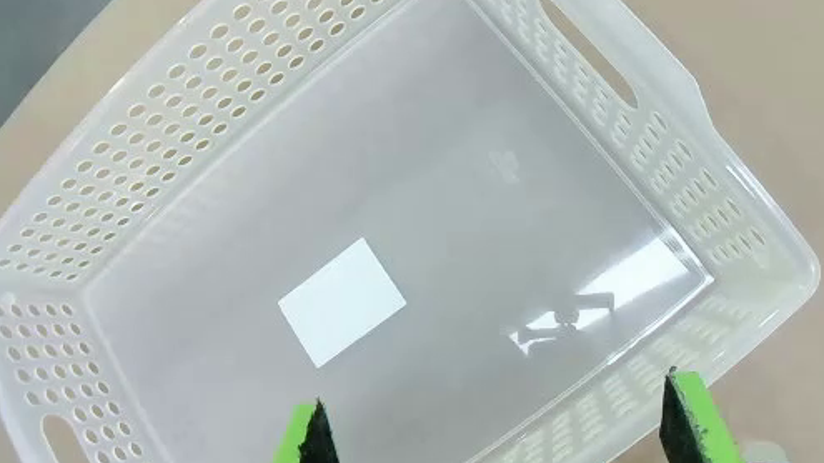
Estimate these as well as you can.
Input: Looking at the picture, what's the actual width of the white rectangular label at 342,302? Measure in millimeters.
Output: 34 mm
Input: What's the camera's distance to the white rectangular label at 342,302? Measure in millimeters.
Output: 253 mm
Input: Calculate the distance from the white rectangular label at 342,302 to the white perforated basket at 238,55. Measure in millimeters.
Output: 113 mm
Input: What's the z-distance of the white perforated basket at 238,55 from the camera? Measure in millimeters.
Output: 232 mm
